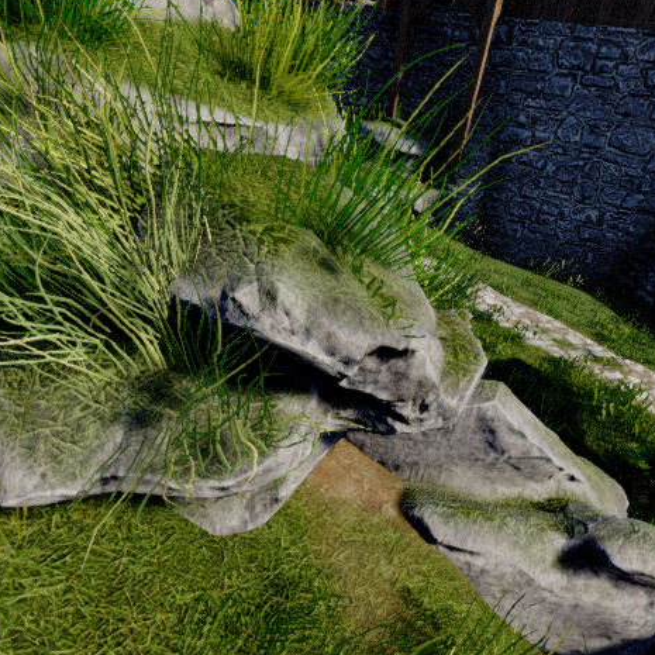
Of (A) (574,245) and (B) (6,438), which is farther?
(A) (574,245)

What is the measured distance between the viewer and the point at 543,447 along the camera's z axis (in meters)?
3.00

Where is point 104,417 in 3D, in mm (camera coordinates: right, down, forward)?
(-923, 381, 1858)

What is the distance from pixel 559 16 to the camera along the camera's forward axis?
15220mm

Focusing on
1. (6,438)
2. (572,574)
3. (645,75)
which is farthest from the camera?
(645,75)

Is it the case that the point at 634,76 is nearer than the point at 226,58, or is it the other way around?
the point at 226,58

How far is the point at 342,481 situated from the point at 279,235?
1.67 m

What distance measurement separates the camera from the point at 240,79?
3745 mm

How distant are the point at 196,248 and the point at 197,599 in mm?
1467

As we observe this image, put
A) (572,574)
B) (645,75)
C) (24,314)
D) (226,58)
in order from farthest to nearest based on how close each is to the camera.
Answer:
(645,75), (226,58), (572,574), (24,314)

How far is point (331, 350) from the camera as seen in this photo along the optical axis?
1.75 metres

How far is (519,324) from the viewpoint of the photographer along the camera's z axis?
9714mm

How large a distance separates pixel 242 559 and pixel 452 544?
1440mm

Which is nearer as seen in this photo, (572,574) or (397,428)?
(397,428)

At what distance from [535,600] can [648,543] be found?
80cm

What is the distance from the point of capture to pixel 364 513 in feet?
8.80

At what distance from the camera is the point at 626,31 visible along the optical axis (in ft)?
47.6

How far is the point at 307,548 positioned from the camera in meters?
2.27

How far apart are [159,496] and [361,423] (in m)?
1.06

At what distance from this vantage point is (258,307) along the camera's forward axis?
5.65 feet

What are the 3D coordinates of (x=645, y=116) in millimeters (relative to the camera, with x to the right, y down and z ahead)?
(10267, -6728, 15016)

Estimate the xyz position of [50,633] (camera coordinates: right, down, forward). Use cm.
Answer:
(-101, 111, 156)

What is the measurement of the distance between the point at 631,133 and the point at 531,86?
12.1ft
